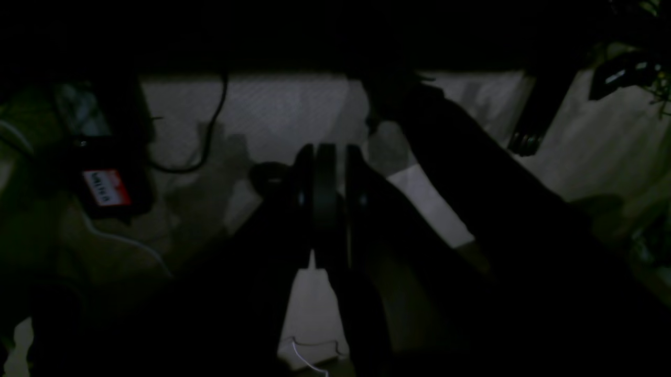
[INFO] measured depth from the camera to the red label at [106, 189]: 38 cm
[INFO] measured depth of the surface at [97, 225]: 43 cm
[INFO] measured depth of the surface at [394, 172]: 56 cm
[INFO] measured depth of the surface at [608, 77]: 58 cm
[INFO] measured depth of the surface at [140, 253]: 48 cm
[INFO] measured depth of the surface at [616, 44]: 54 cm
